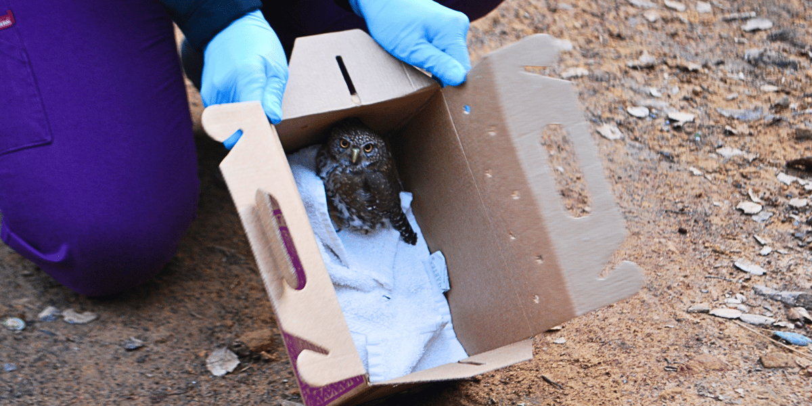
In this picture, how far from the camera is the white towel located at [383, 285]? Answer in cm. 80.8 centimetres
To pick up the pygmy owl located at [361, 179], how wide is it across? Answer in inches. 3.4 inches
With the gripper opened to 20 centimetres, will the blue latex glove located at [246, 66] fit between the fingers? Yes
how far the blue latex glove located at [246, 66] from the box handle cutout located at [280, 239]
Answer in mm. 215 millimetres
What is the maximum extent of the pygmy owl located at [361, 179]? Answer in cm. 16.3 centimetres
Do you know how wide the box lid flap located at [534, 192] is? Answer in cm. 11.9 centimetres
